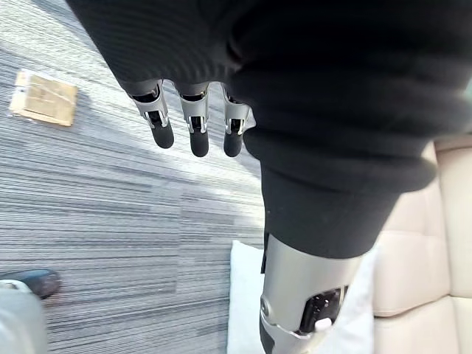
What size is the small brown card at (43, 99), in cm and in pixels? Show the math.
Real size ≈ 10.3 cm
Edges: (39, 119), (50, 76)
Apparent size = √((50 − 39)² + (119 − 76)²) = 44 px
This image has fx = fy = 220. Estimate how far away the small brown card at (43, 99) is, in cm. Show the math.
Distance = focal length × real size ÷ apparent size = 220 × 10.3 ÷ 44 = 51.5 cm
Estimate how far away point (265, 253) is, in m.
0.08
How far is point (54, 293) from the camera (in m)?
0.45
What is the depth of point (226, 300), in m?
0.67
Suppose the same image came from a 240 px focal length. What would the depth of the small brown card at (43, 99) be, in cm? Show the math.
Distance = focal length × real size ÷ apparent size = 240 × 10.3 ÷ 44 = 56.2 cm
